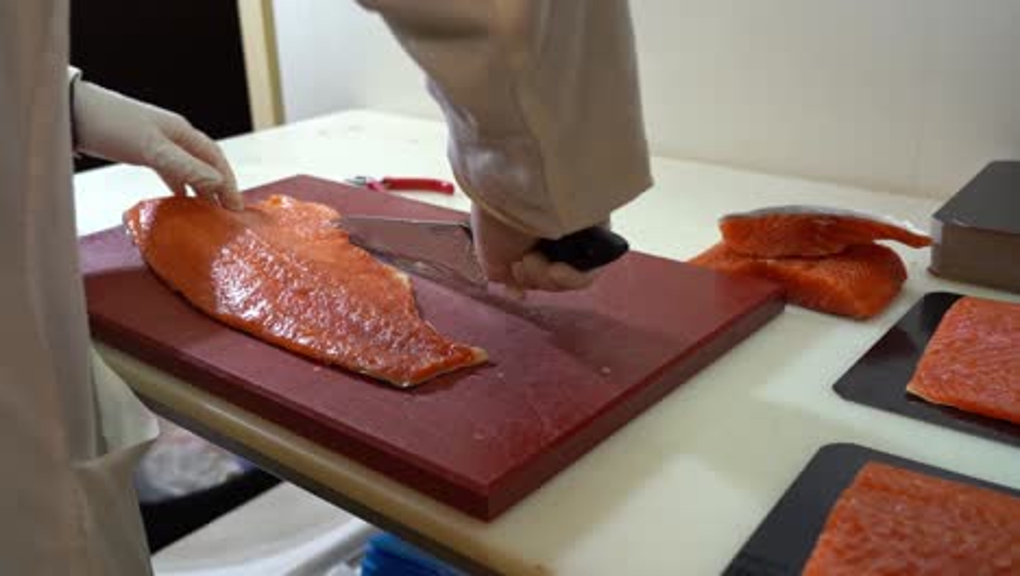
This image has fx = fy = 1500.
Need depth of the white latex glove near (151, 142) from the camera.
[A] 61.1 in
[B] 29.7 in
[A]
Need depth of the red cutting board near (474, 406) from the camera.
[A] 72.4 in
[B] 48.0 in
[B]
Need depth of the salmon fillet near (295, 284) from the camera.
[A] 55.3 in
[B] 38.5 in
[A]
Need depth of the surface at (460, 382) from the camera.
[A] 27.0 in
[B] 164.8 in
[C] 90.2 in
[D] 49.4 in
[D]
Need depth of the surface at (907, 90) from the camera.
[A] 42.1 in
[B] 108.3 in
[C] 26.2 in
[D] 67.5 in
[D]
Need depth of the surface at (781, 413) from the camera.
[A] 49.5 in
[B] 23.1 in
[A]
